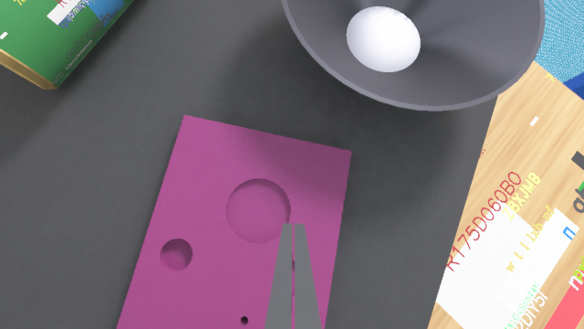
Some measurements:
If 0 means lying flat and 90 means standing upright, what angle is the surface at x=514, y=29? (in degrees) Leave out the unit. 45
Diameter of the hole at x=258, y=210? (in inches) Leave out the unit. 1.6
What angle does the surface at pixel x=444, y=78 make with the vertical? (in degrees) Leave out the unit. 46
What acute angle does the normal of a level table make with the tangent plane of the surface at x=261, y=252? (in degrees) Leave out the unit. 90
